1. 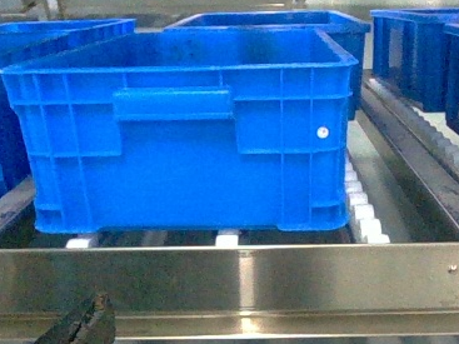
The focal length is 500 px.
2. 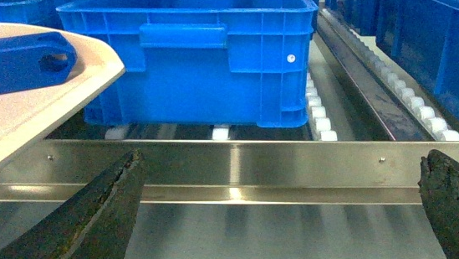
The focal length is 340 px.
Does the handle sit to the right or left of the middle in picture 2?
left

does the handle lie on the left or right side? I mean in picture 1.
left

